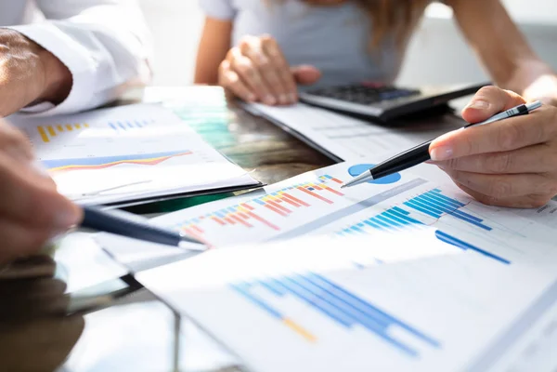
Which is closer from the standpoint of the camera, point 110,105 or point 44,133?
point 44,133

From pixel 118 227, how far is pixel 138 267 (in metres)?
0.02

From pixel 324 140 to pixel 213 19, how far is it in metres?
0.56

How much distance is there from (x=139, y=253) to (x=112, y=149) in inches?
6.3

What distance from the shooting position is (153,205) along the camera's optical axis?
0.99ft

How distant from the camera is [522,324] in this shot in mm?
216

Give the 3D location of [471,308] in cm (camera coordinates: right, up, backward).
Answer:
(10, -6, -22)

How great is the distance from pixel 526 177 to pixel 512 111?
5 cm

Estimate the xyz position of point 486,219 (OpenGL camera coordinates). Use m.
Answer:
(0.15, -0.02, -0.32)

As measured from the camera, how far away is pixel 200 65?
3.11 ft

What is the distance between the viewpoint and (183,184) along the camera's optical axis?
0.32 meters

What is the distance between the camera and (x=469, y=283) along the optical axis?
24cm

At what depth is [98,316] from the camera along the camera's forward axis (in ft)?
0.68

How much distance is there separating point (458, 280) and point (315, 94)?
0.42 m

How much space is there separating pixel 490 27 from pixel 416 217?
627 millimetres

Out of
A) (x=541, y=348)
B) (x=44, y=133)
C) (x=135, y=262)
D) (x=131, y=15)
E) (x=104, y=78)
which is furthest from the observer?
(x=131, y=15)

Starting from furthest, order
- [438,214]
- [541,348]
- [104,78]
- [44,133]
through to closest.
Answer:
[104,78], [44,133], [438,214], [541,348]

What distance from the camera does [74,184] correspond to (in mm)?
302

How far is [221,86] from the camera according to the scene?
0.67 metres

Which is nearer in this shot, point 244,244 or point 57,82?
point 244,244

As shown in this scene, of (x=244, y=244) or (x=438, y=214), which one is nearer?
(x=244, y=244)

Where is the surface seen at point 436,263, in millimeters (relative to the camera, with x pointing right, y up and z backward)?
(91, -45, -253)

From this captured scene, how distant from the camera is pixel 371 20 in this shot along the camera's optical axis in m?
0.82
